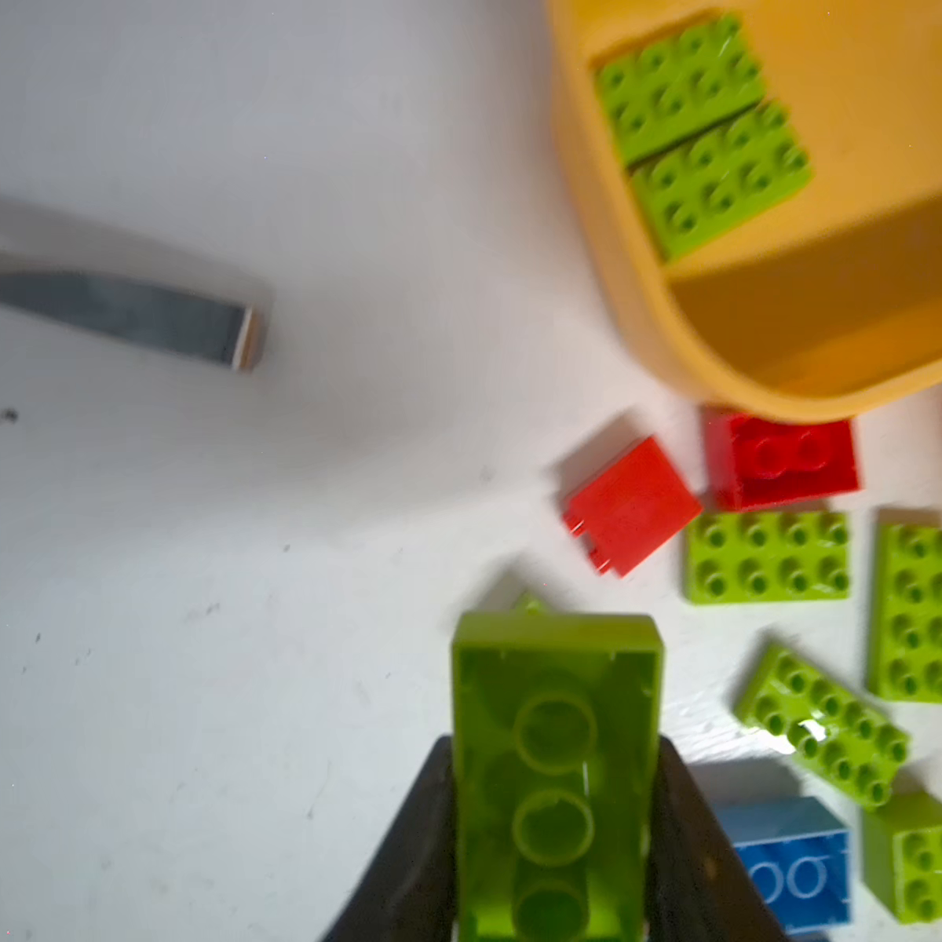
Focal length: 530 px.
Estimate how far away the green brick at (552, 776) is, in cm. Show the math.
Physical span ≈ 2.9 cm
Opposite edges: (455, 776), (652, 776)
Span in the image = 652 - 455 = 197 px
Depth = focal length * physical span / span in the image = 530 * 2.9 / 197 = 7.8 cm
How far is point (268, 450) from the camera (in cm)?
18.4
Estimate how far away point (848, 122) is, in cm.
21.0
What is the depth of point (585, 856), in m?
0.081
